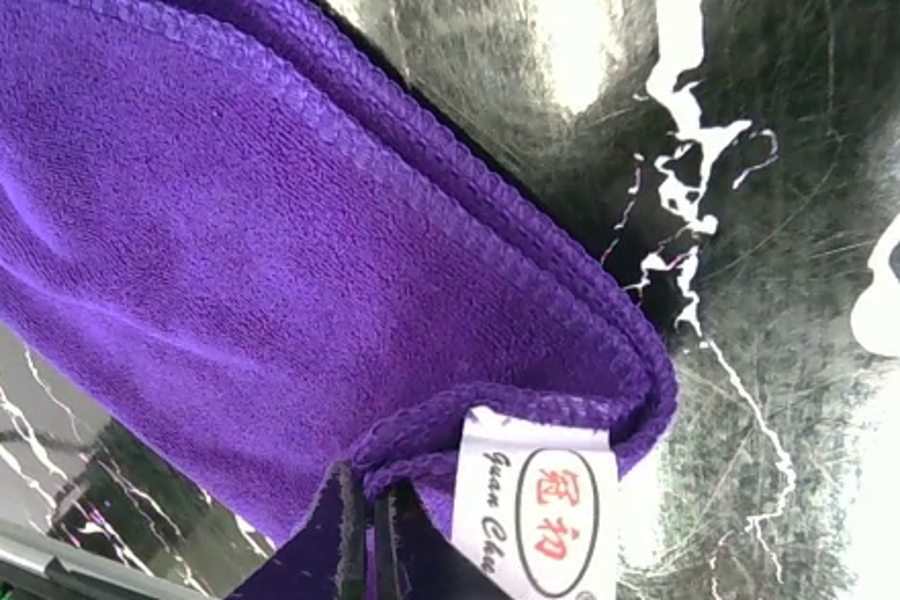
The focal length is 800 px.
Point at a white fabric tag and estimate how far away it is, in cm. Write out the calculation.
Pixel: (538, 482)
Edges: (453, 510), (616, 519)
Size in pixels = sqrt((616 - 453)^2 + (519 - 510)^2) = 163 px
Physical size ≈ 2.6 cm
Distance from the camera = focal length * physical size / size in pixels = 800 * 2.6 / 163 = 12.8 cm
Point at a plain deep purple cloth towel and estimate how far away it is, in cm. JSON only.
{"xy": [52, 70], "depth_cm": 15.0}
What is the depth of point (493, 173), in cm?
13.3
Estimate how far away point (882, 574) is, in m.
0.15
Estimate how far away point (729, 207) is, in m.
0.12
